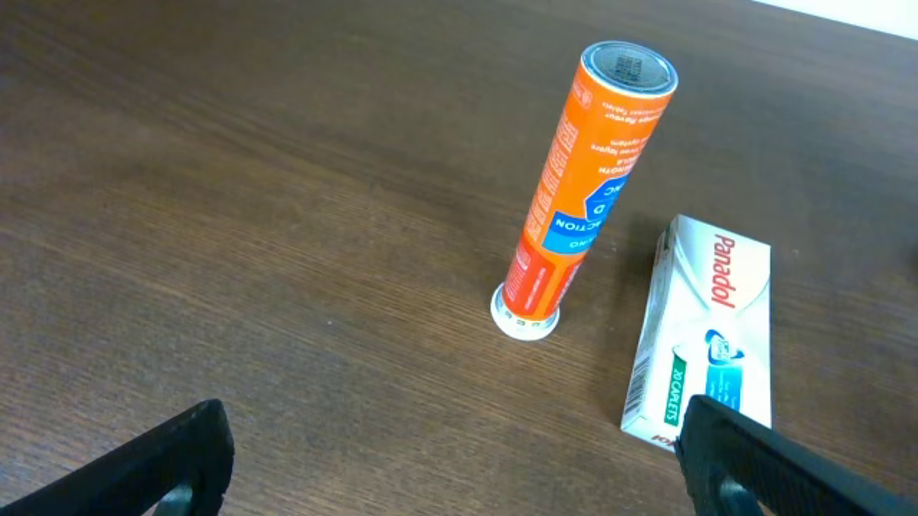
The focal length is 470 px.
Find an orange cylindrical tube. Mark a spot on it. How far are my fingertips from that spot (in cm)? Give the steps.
Where the fingertips would meet: pixel (455, 423), depth ≈ 9.5 cm
Orange cylindrical tube: pixel (626, 79), depth ≈ 12.8 cm
Forward = object depth - fingertip depth = 12.8 - 9.5 = 3.3 cm
Right of the fingertips ≈ 4.7 cm
Down from the fingertips ≈ -8.4 cm
Straight-line distance = sqrt(forward^2 + right^2 + down^2) = sqrt(3.3^2 + 4.7^2 + (-8.4)^2) = 10.2 cm
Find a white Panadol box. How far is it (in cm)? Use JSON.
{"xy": [703, 349], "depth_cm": 20.6}
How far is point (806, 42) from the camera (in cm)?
45.3
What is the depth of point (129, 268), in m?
0.232
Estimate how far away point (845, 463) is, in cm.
21.0
